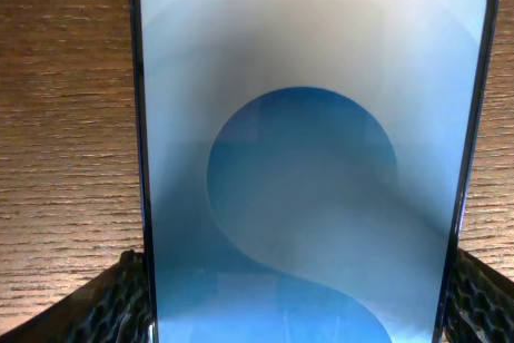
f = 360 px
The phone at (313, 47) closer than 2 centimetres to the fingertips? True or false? False
